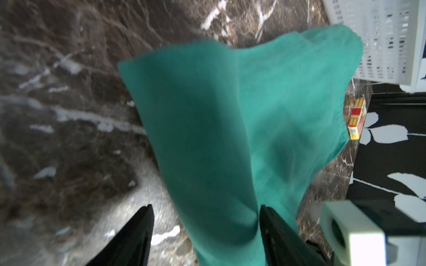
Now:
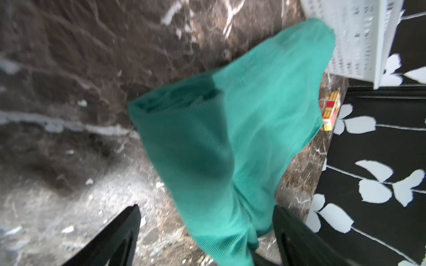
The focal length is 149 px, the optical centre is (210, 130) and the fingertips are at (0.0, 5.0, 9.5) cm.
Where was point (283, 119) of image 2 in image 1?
[307, 119]
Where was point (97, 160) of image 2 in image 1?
[140, 161]
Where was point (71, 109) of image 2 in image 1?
[121, 109]
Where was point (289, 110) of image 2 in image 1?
[315, 110]
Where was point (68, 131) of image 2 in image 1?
[117, 131]
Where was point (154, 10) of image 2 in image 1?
[195, 16]
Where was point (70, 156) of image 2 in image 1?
[117, 156]
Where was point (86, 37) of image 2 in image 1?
[138, 40]
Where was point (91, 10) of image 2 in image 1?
[143, 16]
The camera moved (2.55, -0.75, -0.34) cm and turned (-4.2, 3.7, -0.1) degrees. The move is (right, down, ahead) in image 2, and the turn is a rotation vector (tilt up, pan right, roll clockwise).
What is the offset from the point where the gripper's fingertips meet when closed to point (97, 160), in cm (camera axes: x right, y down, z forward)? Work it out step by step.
Match in image 1: (140, 161)
Lens distortion: small
With the camera's turn undone = (140, 161) rotated by (4.2, -3.7, 0.1) degrees = (129, 150)
Parallax in x = 129 - 97 = 32 px
Pixels from centre = 129 - 210 = -81 px
Depth = (focal length * move right - pixels from centre * move ahead) / parallax = (149 * 2.55 - (-81) * (-0.34)) / 32 = (379.95 - 27.54) / 32 = 352.41 / 32 = 11.0 cm
Right of the camera = (x - centre x) * depth / focal length = (97 - 210) * 11.0 / 149 = -8.3 cm
Down from the camera = (y - centre y) * depth / focal length = (160 - 130) * 11.0 / 149 = 2.2 cm
From the fingertips = (right, down, depth) - fingertips = (-8.3, 2.2, 11.0) - (0.0, 5.0, 9.5) = (-8.3, -2.8, 1.5) cm
Would closing now pinch that exact spot? no
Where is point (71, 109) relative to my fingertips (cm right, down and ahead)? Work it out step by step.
Match in image 1: (121, 109)
Lens distortion: small
With the camera's turn undone = (121, 109) rotated by (4.2, -3.7, 0.1) degrees = (106, 96)
Parallax in x = 106 - 71 = 35 px
Pixels from centre = 106 - 210 = -104 px
Depth = (focal length * move right - pixels from centre * move ahead) / parallax = (149 * 2.55 - (-104) * (-0.34)) / 35 = (379.95 - 35.36) / 35 = 344.59 / 35 = 9.8 cm
Right of the camera = (x - centre x) * depth / focal length = (71 - 210) * 9.8 / 149 = -9.1 cm
Down from the camera = (y - centre y) * depth / focal length = (109 - 130) * 9.8 / 149 = -1.4 cm
From the fingertips = (right, down, depth) - fingertips = (-9.1, -1.4, 9.8) - (0.0, 5.0, 9.5) = (-9.1, -6.4, 0.3) cm
Would closing now pinch that exact spot? no
